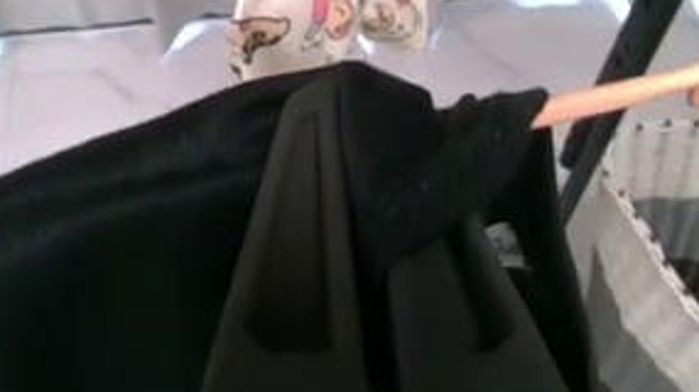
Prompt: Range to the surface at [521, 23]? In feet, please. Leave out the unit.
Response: 5.6

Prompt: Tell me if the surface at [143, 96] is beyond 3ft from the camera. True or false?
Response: true

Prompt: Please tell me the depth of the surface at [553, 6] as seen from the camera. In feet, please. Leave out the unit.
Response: 5.7

